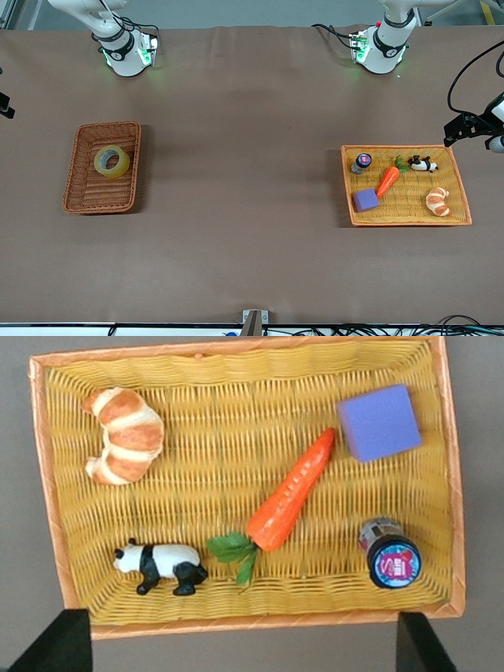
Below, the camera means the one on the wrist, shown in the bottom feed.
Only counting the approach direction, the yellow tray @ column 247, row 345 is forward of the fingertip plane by 33 centimetres.
